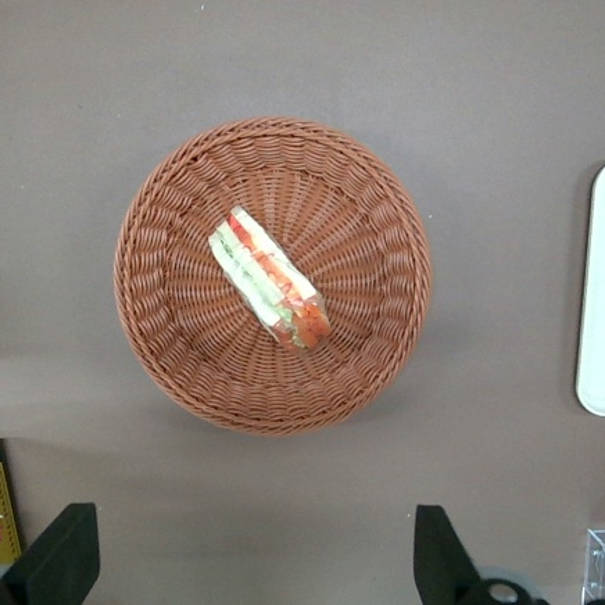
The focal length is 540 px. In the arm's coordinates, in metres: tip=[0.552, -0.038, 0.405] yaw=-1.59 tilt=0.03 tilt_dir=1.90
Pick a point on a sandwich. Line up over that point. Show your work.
Sandwich: at (268, 278)
Where the gripper would land: (293, 342)
Error right in the image ≈ -0.020 m
Error up in the image ≈ 0.054 m
Image right, in the arm's axes = (cos(yaw), sin(yaw)) = (cos(-1.59), sin(-1.59)) = (-0.019, -1.000)
Image up, in the arm's axes = (-sin(yaw), cos(yaw)) = (1.000, -0.019)
Move = error right * image right + error up * image up = -0.020 * (-0.019, -1.000) + 0.054 * (1.000, -0.019) = (0.054, 0.019) m
Goal = tip + move = (0.552, -0.038) + (0.054, 0.019) = (0.606, -0.019) m
Distance to move = sqrt(0.054^2 + 0.019^2) = 0.057 m
Lined up already (within 0.02 m)? 0.057 >= 0.02, so no
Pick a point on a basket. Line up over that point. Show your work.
Basket: at (181, 368)
Where the gripper would land: (293, 342)
Error right in the image ≈ -0.115 m
Error up in the image ≈ -0.039 m
Image right, in the arm's axes = (cos(yaw), sin(yaw)) = (cos(-1.59), sin(-1.59)) = (-0.019, -1.000)
Image up, in the arm's axes = (-sin(yaw), cos(yaw)) = (1.000, -0.019)
Move = error right * image right + error up * image up = -0.115 * (-0.019, -1.000) + (-0.039) * (1.000, -0.019) = (-0.037, 0.116) m
Goal = tip + move = (0.552, -0.038) + (-0.037, 0.116) = (0.515, 0.078) m
Distance to move = sqrt((-0.037)^2 + 0.116^2) = 0.122 m
Lined up already (within 0.02 m)? 0.122 >= 0.02, so no
